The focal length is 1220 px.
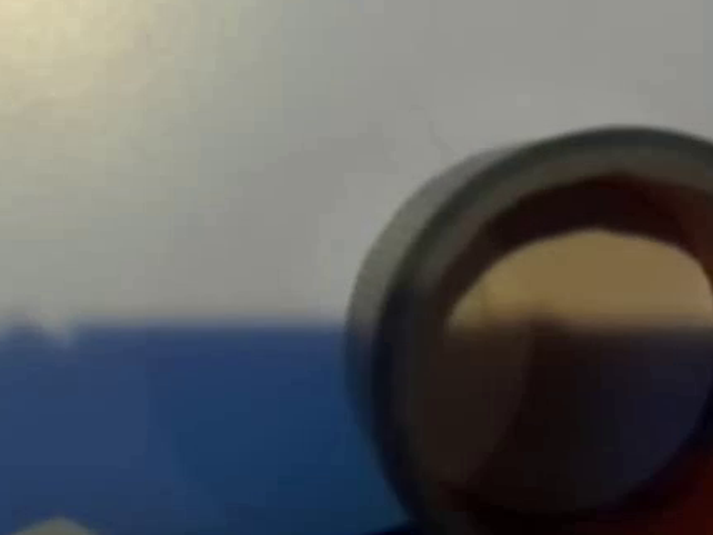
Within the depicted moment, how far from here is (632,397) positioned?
0.444ft

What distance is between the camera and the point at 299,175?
0.434ft

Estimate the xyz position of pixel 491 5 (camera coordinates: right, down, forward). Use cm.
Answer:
(1.4, -2.8, 13.3)

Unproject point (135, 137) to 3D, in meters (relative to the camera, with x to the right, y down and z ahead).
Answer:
(-0.024, -0.014, 0.131)

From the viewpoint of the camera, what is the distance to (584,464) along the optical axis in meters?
0.135

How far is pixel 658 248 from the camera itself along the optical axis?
13.3cm

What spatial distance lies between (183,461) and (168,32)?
0.047 m

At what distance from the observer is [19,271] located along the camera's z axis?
0.130 metres

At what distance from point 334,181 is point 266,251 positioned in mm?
11

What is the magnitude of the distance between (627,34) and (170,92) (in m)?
0.049

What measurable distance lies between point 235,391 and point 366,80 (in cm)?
3.7

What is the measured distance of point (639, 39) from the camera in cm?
13.4

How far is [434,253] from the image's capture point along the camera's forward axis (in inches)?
4.36

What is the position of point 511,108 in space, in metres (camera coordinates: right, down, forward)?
(0.016, -0.017, 0.134)

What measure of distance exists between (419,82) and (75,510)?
60mm

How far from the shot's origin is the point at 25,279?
13.0 cm

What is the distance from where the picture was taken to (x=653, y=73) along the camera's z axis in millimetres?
135
